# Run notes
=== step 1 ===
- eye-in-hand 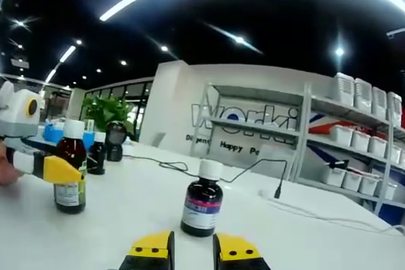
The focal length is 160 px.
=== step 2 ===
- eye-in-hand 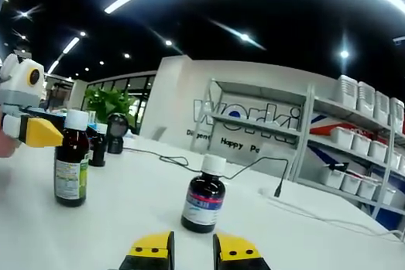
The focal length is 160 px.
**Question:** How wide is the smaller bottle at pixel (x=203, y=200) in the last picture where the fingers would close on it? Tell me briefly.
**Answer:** Somewhere near 46 millimetres.

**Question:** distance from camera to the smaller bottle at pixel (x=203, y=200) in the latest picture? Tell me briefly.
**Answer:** 187 millimetres from the camera.

